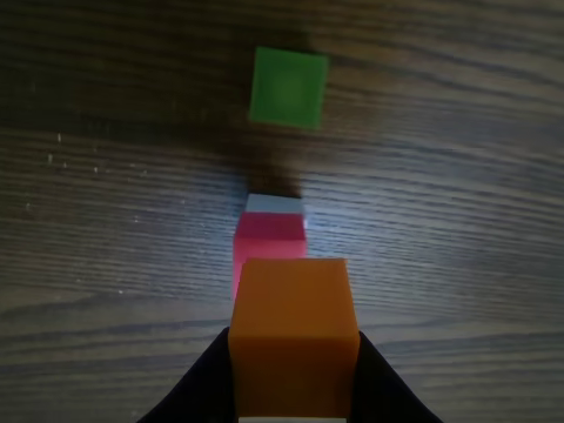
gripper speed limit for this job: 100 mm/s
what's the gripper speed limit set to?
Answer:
100 mm/s
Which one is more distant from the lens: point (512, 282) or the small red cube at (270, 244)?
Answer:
point (512, 282)
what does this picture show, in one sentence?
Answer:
a close view from above of a black gripper around an orange block, with a few other colored blocks on a dark wood-look surface.
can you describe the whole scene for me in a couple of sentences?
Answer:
an orange block sits between the black jaws of a gripper at the bottom of the view. just beyond it are a pinkish-red block and a pale grey one mostly hidden behind it, with a green block on its own farther up. everything is over a dark wood-grain surface.
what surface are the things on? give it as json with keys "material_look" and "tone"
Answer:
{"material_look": "wood grain", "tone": "dark brown"}
